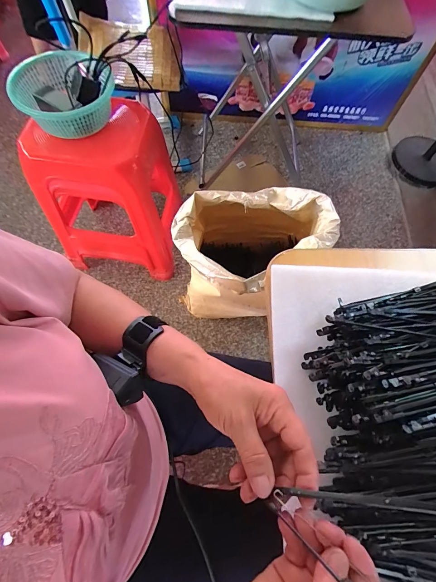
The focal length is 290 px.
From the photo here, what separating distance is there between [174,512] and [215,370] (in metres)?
0.34

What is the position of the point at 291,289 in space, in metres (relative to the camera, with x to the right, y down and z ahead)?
(0.096, -0.002, 0.382)

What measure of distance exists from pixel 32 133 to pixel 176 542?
93.2 cm

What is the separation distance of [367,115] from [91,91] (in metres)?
1.34

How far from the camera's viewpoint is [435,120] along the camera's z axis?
5.280ft

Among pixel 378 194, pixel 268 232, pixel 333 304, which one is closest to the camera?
pixel 333 304

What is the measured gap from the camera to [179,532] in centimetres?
42.9

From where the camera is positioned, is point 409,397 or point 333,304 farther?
point 333,304

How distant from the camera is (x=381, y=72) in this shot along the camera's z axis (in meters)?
1.29

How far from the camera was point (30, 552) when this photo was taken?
0.18m

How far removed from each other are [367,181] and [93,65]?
1.25 meters

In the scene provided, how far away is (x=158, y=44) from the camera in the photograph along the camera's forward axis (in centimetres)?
110.3

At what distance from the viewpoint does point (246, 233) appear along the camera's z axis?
3.317 feet

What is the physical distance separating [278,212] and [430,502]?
780 millimetres

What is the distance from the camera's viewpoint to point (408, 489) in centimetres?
28.1

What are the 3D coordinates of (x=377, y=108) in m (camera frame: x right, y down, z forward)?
(0.782, -0.893, 1.429)

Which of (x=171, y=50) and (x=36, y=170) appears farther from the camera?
(x=171, y=50)

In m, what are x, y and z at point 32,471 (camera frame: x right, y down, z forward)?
(-0.123, 0.120, 0.194)

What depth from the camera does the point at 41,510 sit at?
0.632 feet

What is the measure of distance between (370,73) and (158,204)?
3.618 ft

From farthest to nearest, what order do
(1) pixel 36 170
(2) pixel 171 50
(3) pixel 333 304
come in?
(2) pixel 171 50, (1) pixel 36 170, (3) pixel 333 304

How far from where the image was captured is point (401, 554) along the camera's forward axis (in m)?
0.25

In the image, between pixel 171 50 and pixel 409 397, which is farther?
pixel 171 50
